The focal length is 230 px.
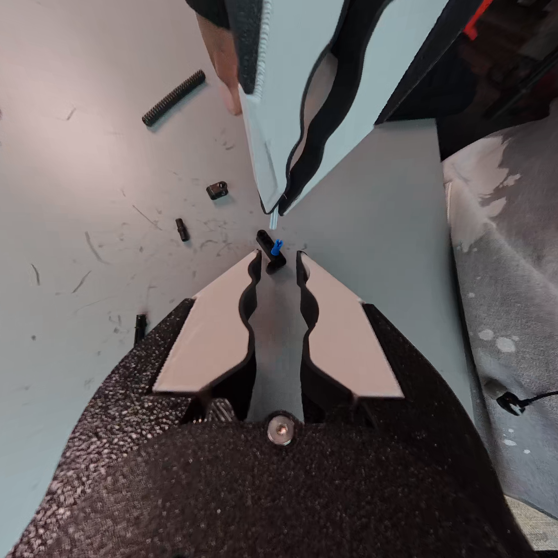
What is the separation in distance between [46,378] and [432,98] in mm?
386

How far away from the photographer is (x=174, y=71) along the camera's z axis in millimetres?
202

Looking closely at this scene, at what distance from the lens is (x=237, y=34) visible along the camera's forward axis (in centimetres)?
7.0

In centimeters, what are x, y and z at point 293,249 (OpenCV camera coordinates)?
(1.1, -2.3, 18.0)

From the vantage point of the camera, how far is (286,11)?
0.225 ft

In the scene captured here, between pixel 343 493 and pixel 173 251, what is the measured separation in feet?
0.513

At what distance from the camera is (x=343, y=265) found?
0.606 feet

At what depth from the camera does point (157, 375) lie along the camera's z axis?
0.220 feet

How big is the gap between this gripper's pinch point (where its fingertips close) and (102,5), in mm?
279

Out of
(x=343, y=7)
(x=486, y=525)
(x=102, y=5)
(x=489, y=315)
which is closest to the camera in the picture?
(x=486, y=525)

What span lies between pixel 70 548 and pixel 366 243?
203 mm

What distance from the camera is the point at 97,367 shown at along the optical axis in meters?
0.134

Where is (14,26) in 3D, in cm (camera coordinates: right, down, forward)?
(-20.6, -19.7, 18.2)

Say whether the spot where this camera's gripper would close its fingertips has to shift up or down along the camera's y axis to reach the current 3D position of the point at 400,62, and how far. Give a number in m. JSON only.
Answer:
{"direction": "up", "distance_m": 0.068}

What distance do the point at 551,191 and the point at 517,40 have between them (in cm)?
275.8

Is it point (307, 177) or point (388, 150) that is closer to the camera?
point (307, 177)

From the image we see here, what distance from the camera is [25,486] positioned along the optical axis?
11.4 cm

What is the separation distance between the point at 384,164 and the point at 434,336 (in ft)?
0.524

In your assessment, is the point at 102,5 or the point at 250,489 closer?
the point at 250,489

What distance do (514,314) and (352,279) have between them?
106 millimetres

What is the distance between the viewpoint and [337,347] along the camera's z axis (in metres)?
0.076

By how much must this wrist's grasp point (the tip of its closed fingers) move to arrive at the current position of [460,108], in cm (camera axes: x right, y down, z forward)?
(19.9, -17.3, 10.4)

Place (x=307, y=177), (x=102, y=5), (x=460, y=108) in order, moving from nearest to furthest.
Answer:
(x=307, y=177) < (x=102, y=5) < (x=460, y=108)

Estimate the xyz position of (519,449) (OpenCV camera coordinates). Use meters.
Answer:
(0.171, 0.121, 0.166)

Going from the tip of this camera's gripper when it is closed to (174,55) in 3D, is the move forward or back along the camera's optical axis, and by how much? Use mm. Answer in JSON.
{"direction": "forward", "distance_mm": 54}

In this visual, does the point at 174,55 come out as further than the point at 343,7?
Yes

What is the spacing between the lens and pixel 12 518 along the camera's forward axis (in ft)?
0.362
